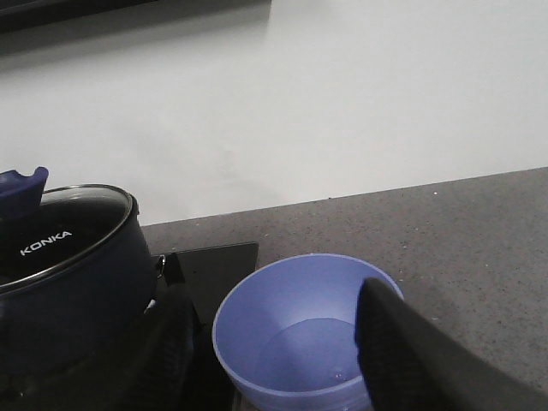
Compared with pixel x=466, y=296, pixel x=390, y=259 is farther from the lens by 3 inches.
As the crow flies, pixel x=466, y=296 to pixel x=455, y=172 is 10 inches.
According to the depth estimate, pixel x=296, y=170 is 25 inches from the camera.
